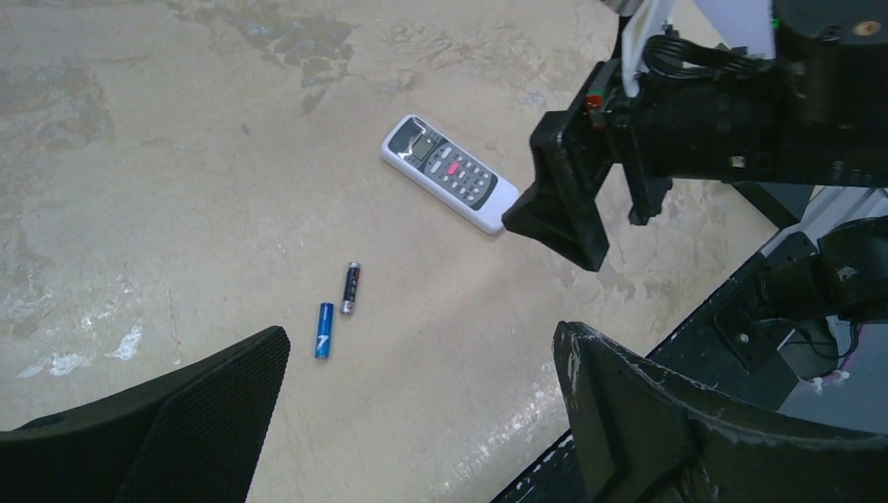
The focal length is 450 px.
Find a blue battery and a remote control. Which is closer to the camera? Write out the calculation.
Blue battery: pixel (325, 319), depth ≈ 34.8 cm
Remote control: pixel (420, 151), depth ≈ 41.0 cm
Compare the depths: 34.8 < 41.0
Closer to the camera: blue battery
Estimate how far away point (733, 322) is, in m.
0.47
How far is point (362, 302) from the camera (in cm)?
37.0
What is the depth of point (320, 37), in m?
0.43
